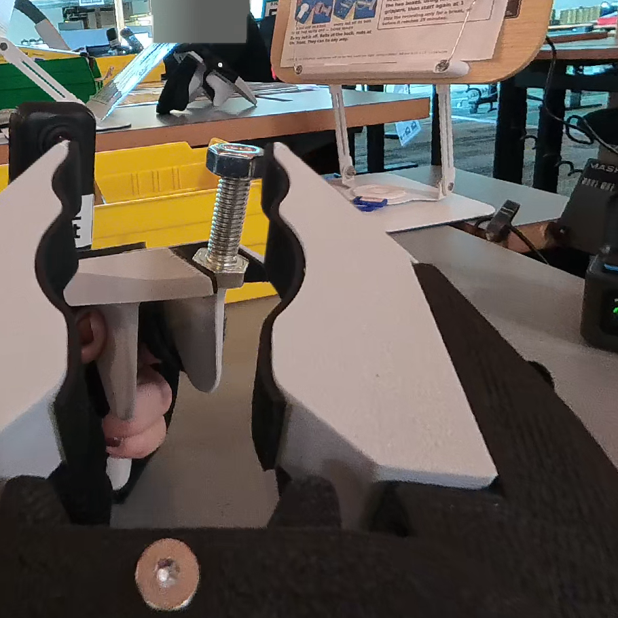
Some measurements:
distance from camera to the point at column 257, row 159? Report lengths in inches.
5.9 in.
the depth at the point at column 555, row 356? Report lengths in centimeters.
40.6 cm.
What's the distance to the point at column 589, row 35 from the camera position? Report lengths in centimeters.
253.2 cm.
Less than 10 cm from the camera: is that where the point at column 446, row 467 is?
Yes.
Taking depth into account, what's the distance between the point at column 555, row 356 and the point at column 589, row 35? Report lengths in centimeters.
266.0 cm.
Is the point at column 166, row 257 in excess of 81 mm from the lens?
Yes.
